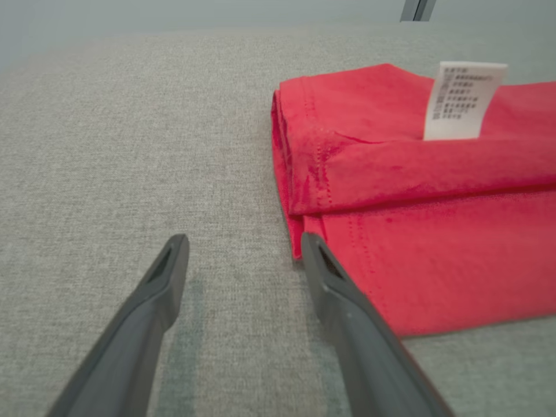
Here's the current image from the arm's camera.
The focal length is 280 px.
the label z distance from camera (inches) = 4.9
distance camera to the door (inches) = Not found.
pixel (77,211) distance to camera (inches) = 5.3
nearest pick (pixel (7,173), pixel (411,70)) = pixel (7,173)
